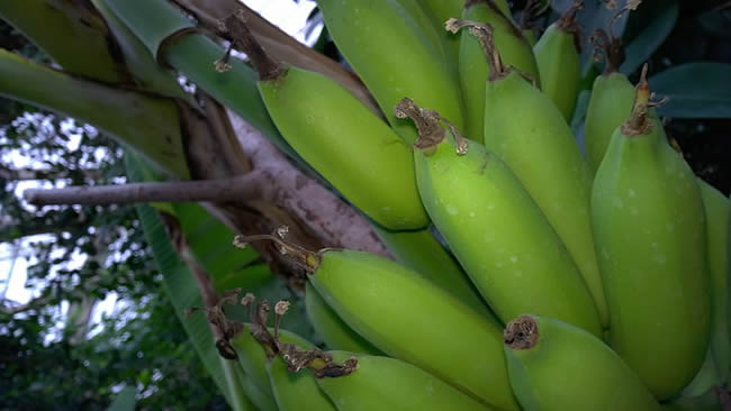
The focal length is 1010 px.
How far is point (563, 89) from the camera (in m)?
0.517
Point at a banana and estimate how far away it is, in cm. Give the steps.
Position in the image: (652, 253)
Edges: (646, 66), (668, 396)
Apparent size = sqrt((668 - 646)^2 + (396 - 66)^2) = 331 px
Actual size ≈ 13.2 cm
Depth = focal length * actual size / apparent size = 1010 * 13.2 / 331 = 40.3 cm
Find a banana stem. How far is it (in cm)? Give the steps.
Position in the image: (285, 249)
Edges: (236, 236), (319, 262)
Apparent size = sqrt((319 - 236)^2 + (262 - 236)^2) = 87 px
Actual size ≈ 3.6 cm
Depth = focal length * actual size / apparent size = 1010 * 3.6 / 87 = 41.8 cm
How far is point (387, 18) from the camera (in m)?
0.450
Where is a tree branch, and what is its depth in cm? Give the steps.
Position in the image: (158, 192)
Edges: (25, 197), (268, 188)
Apparent size = sqrt((268 - 25)^2 + (197 - 188)^2) = 243 px
Actual size ≈ 13.6 cm
Depth = focal length * actual size / apparent size = 1010 * 13.6 / 243 = 56.5 cm
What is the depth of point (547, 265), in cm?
40.6
